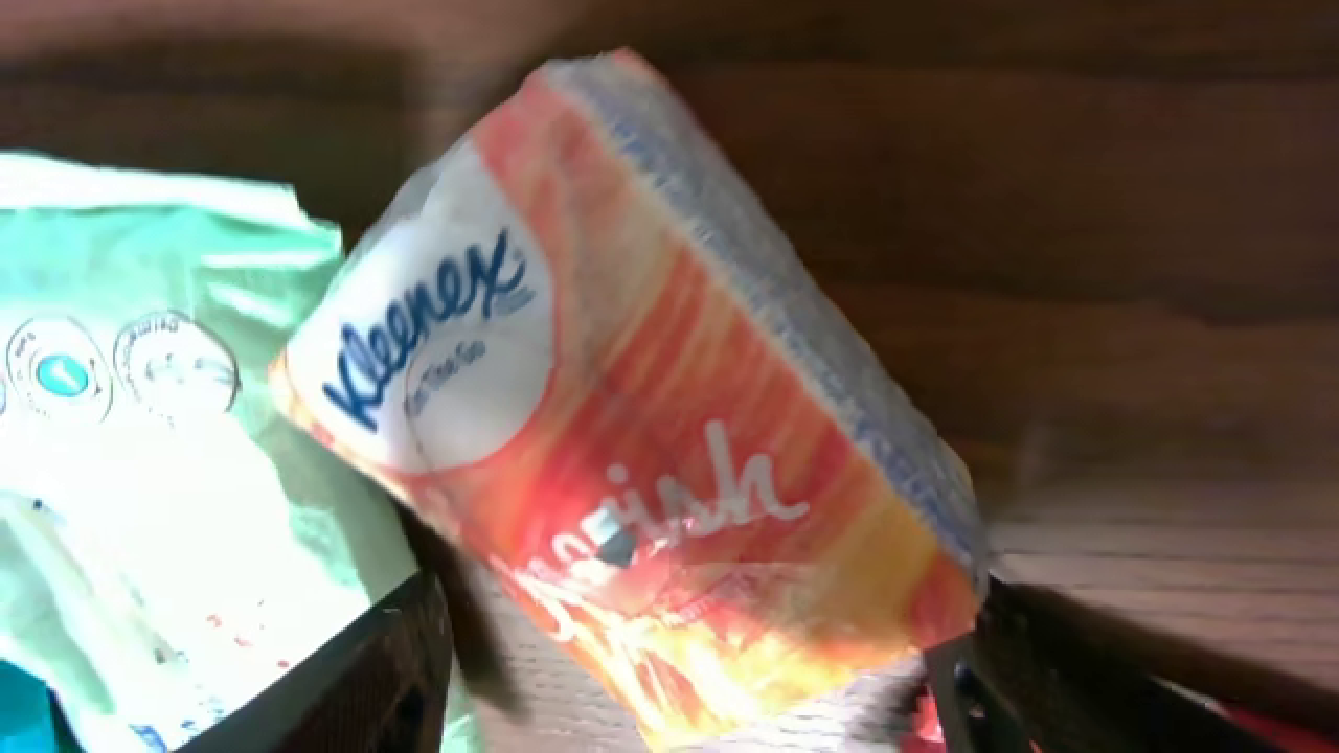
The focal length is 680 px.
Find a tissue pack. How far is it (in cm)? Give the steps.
Pixel: (626, 419)
Endpoints: (415, 177), (848, 681)
Size in the image = sqrt((848 - 415)**2 + (681 - 177)**2) = 664 px
Real size ~ 6.9 cm
Distance = focal length * real size / size in the image = 680 * 6.9 / 664 = 7.1 cm
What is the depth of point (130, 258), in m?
0.08
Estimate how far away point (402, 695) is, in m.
0.09
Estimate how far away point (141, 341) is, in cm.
7.8
